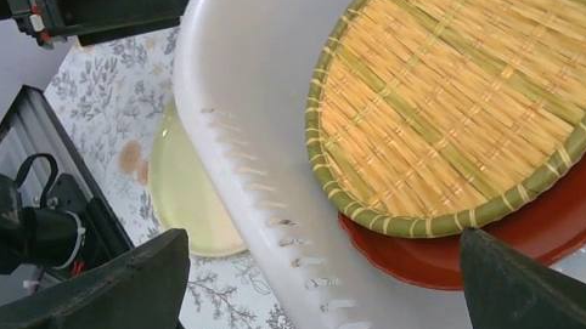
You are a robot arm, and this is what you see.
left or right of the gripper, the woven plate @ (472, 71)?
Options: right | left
right
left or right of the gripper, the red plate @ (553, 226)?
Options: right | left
right
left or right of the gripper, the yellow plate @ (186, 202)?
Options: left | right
left
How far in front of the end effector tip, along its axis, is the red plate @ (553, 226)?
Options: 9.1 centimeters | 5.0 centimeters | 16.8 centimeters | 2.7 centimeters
2.7 centimeters
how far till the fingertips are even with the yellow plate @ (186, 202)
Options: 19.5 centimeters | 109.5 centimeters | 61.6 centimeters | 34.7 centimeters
19.5 centimeters
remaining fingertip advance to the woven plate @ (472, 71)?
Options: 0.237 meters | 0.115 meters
0.115 meters
